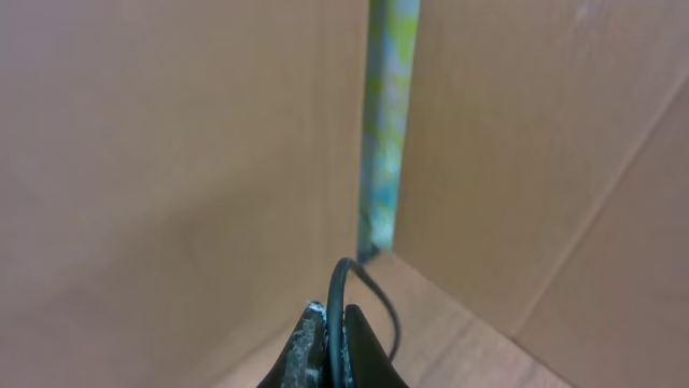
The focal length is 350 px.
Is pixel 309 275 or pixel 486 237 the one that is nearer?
pixel 486 237

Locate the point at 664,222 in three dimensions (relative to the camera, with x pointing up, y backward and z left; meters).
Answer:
(-0.023, -0.265, -0.248)

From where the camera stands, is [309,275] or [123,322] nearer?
[123,322]

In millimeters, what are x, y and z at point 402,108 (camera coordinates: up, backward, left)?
(95, -396, -69)

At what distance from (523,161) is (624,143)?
78 mm

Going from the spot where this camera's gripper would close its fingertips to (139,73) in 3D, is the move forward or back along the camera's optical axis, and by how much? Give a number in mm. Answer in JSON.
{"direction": "forward", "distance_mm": 118}

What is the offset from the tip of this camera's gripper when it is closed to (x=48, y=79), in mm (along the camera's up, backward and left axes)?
(95, -89, 155)

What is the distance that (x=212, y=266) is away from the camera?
33.4cm

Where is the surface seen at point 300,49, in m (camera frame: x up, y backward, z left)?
(0.118, -0.288, 0.033)

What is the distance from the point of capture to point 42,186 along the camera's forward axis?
0.675 feet

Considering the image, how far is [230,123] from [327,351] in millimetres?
238

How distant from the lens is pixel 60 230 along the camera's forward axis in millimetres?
224

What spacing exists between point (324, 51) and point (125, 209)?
203 mm

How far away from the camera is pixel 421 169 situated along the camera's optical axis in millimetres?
426

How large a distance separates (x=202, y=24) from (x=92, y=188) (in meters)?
0.128

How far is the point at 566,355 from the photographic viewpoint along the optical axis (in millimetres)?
400

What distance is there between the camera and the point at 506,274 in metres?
0.410

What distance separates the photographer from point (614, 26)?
227mm

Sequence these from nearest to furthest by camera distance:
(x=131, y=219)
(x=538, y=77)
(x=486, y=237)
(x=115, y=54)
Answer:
(x=115, y=54) < (x=131, y=219) < (x=538, y=77) < (x=486, y=237)

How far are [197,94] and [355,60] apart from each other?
0.520 feet

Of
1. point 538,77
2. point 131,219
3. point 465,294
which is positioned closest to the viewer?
point 131,219

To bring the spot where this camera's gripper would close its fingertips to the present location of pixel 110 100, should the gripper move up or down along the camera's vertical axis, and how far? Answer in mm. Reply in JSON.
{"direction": "up", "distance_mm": 90}

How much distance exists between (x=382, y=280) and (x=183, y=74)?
0.396m

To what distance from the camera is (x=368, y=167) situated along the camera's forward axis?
0.455 m

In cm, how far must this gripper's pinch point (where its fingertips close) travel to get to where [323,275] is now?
40.4

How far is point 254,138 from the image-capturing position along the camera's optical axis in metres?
0.298

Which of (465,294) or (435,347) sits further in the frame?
(465,294)
